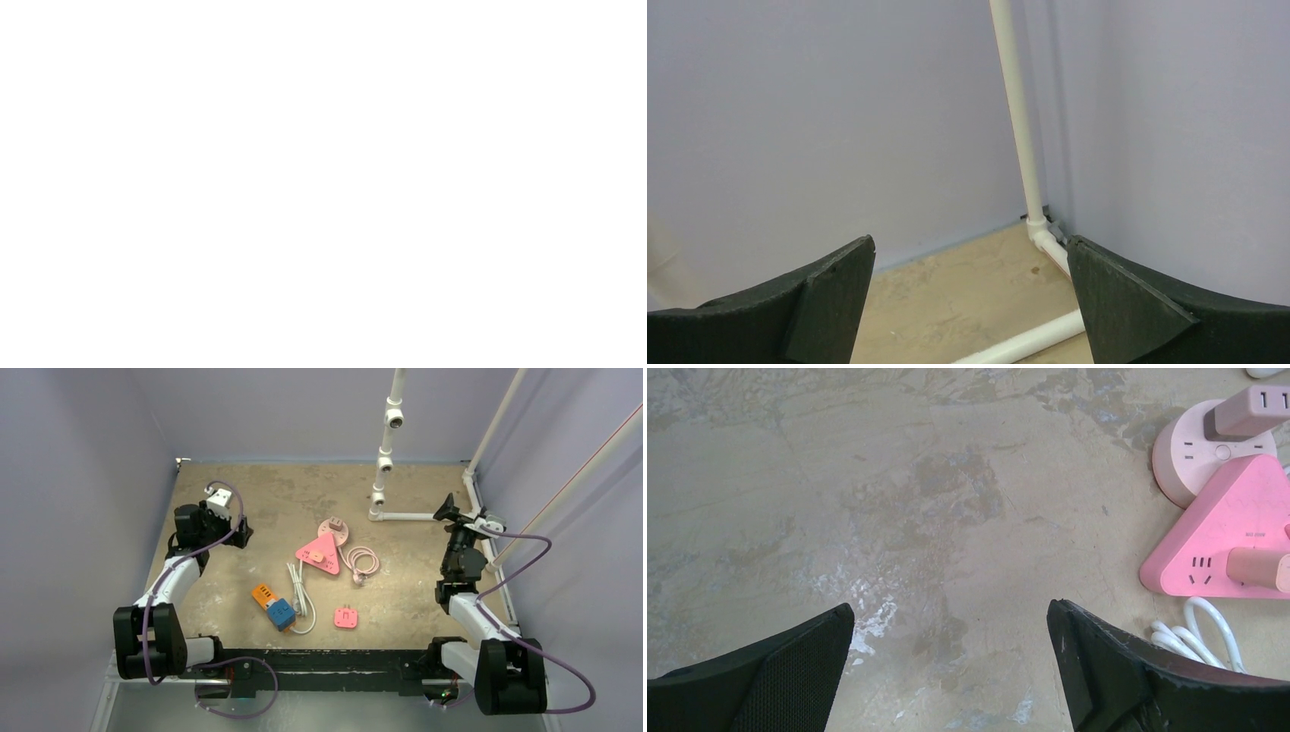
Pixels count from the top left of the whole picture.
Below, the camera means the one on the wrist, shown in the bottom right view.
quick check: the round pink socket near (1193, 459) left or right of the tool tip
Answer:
right
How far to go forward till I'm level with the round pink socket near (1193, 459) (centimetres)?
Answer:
17.3
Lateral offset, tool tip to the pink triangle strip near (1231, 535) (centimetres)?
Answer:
21.3 to the right
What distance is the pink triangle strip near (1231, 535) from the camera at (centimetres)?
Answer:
25.6
